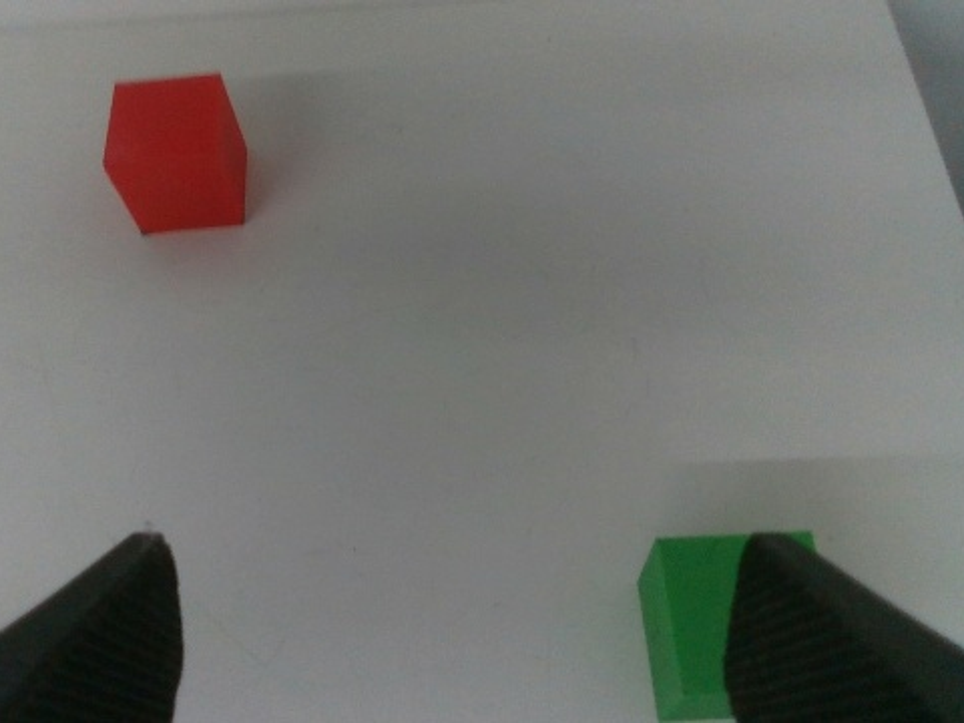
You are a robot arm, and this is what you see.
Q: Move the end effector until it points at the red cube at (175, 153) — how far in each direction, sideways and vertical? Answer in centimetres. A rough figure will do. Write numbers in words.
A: eleven centimetres left and two centimetres up
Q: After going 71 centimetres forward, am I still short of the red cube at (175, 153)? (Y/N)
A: N
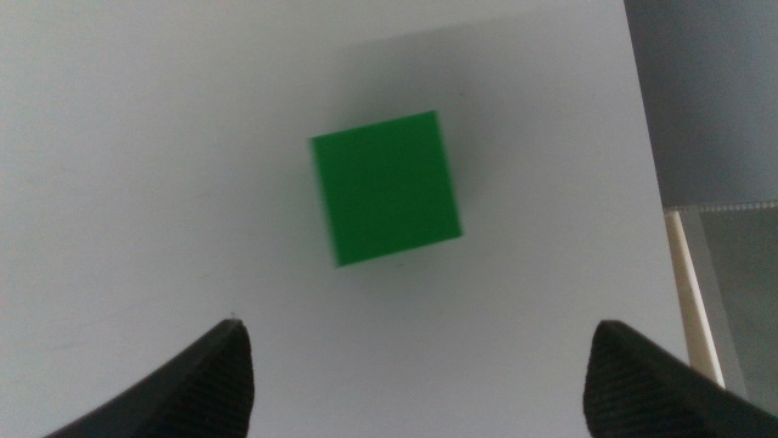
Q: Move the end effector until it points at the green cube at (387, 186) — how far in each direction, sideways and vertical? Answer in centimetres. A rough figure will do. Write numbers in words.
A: one centimetre left and one centimetre up
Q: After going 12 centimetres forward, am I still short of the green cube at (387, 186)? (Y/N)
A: N
